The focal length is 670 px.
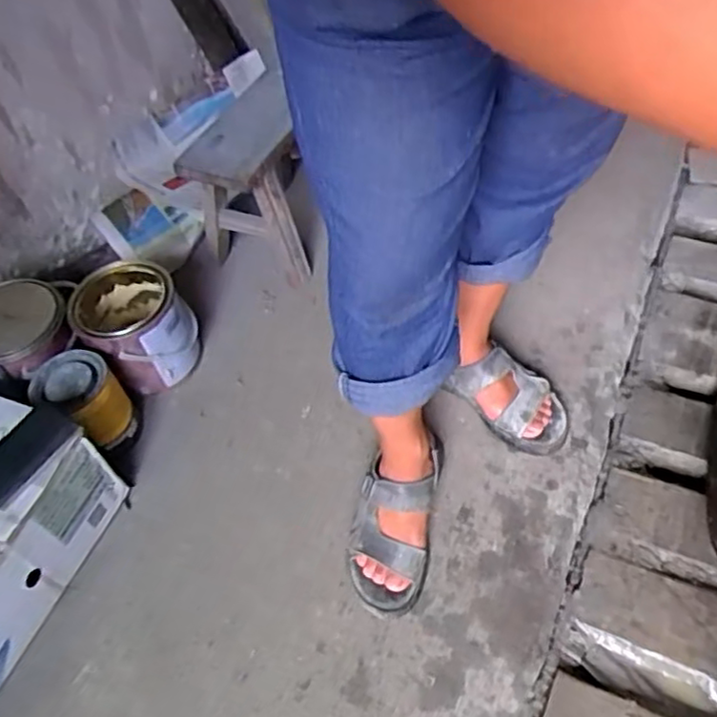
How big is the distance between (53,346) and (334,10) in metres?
0.752

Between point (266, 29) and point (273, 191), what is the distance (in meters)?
0.562

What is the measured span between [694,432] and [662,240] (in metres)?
0.455

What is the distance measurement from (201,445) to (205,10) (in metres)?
0.971

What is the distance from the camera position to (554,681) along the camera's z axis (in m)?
0.788

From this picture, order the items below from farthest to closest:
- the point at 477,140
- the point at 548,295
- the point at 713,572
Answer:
the point at 548,295, the point at 713,572, the point at 477,140

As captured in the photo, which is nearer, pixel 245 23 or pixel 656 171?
pixel 656 171

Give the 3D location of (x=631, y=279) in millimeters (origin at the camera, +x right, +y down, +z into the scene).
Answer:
(472, -136, 1160)

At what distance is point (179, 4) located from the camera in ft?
4.572

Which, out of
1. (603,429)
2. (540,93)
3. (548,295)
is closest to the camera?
(540,93)

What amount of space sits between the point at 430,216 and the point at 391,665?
0.551 metres

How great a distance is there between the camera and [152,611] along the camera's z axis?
2.898 feet

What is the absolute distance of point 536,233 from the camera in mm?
810

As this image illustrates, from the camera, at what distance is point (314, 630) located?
0.842m

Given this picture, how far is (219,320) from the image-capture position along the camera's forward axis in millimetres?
1184

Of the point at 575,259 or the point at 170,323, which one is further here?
the point at 575,259

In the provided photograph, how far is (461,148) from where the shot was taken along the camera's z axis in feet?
1.693

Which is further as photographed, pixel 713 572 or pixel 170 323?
pixel 170 323

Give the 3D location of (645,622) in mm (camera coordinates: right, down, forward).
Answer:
(354, 326, 830)

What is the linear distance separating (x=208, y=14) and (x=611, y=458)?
1.203 meters

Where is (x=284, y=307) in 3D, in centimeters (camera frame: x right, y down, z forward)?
(-13.3, -9.2, 120.6)

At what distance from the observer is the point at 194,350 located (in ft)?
3.650

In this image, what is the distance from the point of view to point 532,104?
602 millimetres
